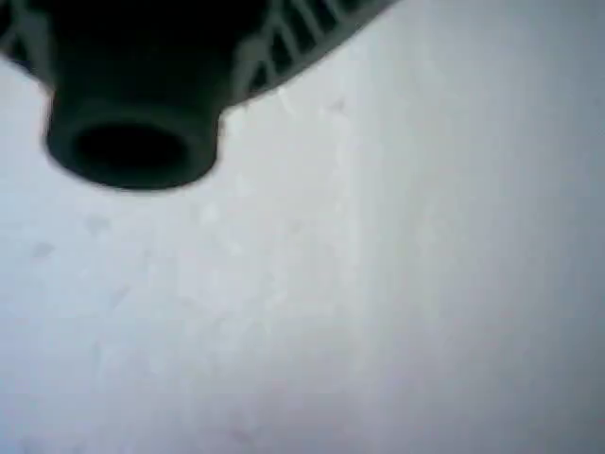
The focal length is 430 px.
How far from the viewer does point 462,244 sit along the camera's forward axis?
9.13 inches

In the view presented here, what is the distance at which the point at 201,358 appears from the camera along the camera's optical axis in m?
0.249

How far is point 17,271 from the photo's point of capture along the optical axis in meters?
0.237

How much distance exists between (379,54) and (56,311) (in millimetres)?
222

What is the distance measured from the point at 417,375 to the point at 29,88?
0.260m

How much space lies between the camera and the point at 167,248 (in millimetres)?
233

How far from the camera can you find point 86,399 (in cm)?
25.5

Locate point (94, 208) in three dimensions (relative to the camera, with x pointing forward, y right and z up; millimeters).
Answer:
(228, -107, 6)

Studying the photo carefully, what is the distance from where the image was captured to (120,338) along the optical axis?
0.246m

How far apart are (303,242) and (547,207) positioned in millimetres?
130

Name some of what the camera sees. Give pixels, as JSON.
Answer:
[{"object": "black sleeve", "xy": [133, 142]}]

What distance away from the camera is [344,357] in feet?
0.814

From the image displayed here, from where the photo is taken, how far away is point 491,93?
21.3 centimetres

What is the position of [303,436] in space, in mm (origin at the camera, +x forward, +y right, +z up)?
(260, 4, -130)

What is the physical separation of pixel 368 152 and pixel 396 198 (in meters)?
0.028
